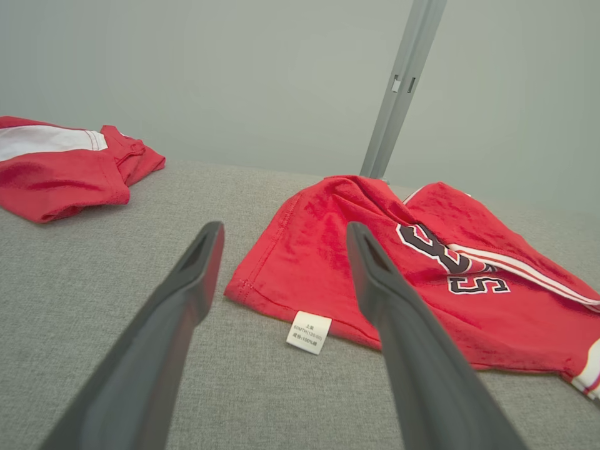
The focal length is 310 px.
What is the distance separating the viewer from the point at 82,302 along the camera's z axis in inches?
8.42

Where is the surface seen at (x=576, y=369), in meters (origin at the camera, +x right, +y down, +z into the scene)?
(0.210, 0.110, 0.241)

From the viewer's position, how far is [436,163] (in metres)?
0.86

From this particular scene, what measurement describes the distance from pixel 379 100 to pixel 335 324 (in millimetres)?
648

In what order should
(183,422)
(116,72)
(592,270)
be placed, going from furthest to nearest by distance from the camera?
(116,72) > (592,270) > (183,422)

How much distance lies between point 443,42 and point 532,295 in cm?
61.0

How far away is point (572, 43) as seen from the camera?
71.4 cm

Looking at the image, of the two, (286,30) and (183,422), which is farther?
(286,30)

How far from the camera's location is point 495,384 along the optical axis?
0.761ft

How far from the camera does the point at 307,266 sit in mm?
285

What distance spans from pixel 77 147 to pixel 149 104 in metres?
0.40

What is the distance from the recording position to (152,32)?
1.936 feet

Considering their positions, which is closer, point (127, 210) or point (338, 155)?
point (127, 210)

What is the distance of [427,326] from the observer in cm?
7.0

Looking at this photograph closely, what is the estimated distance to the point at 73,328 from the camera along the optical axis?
198 mm

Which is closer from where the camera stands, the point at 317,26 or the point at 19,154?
the point at 19,154

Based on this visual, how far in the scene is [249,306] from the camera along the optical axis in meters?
0.24

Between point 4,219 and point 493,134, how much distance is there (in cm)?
100.2

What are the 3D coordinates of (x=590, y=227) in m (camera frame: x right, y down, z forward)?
(0.478, 0.005, 0.521)

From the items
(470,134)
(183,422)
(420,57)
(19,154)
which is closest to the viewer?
(183,422)

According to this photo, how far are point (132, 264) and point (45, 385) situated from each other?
10.5cm

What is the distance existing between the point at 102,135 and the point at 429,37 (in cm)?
69.1

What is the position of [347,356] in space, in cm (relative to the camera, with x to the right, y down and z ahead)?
(3.4, 9.5, 22.5)
